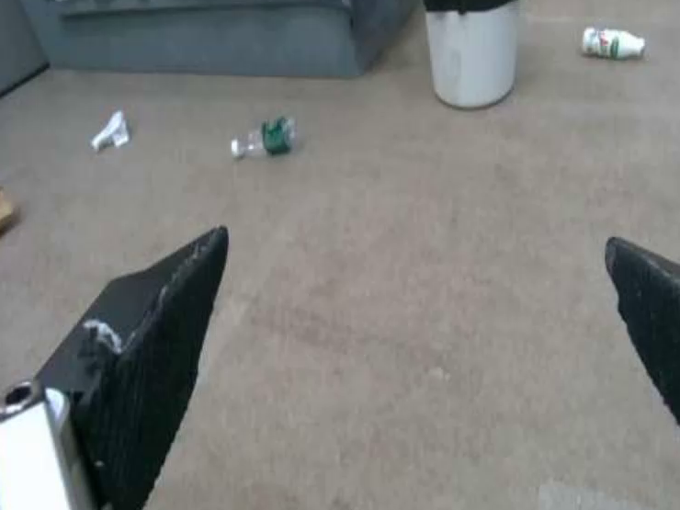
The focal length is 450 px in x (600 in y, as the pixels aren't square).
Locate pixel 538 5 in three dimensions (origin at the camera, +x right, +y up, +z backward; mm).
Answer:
(625, 589, -1374)

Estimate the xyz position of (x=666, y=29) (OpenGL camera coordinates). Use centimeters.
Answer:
(86.5, 44.7, -113.3)

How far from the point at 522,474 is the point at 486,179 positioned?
1.580 feet

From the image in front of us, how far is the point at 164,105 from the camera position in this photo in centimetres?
145.9

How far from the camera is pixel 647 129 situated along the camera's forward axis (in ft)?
2.924

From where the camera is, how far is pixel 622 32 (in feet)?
3.486

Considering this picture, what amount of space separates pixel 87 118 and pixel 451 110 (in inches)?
47.12

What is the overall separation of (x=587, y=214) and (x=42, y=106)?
1.810m

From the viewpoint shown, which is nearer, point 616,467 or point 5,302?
point 616,467

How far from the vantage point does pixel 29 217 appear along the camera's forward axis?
1186 mm

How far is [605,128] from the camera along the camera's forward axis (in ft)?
3.018

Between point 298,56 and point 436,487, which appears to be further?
point 298,56

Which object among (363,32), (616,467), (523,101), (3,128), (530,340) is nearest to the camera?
(616,467)

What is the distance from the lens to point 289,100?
51.08 inches

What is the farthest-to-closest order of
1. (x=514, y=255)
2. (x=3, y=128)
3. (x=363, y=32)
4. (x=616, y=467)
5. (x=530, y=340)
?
(x=3, y=128) > (x=363, y=32) > (x=514, y=255) > (x=530, y=340) > (x=616, y=467)

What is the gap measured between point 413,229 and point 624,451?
0.435m

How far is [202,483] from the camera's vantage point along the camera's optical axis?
61.6cm

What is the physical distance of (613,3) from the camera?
1.292 meters

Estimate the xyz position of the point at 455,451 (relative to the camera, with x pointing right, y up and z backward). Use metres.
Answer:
(0.145, -0.186, -0.567)

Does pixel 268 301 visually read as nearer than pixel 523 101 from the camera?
Yes

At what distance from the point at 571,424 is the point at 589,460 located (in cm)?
4.0

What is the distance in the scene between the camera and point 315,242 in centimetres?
88.0

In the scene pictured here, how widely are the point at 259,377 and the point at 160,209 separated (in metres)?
0.520
